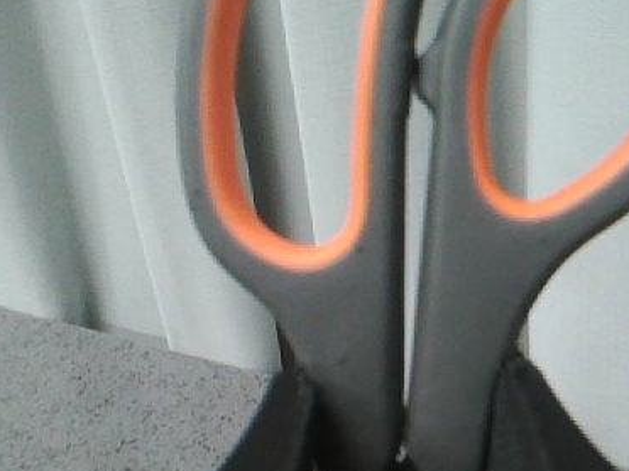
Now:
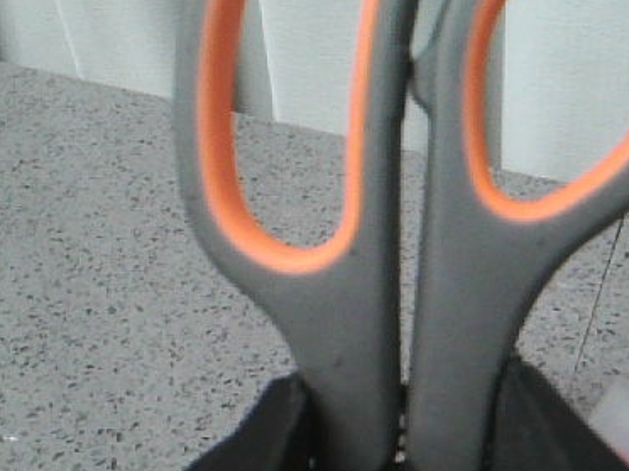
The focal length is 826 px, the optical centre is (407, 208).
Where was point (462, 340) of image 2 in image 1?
moved
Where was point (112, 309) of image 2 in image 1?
out of view
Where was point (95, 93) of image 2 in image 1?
[183, 365]
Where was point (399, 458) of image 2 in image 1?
moved
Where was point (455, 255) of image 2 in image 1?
moved
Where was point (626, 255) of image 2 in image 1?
out of view
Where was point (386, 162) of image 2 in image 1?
moved
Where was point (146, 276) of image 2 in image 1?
out of view
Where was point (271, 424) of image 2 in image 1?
on the gripper
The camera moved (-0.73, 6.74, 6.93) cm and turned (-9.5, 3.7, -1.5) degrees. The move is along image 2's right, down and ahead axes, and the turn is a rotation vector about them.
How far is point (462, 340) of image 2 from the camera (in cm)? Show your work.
Match in image 1: it moved, so can't triangulate
Depth ≈ 10.3 cm
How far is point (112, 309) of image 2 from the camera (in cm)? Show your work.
Match in image 1: out of view, so can't triangulate
Depth ≈ 30.0 cm
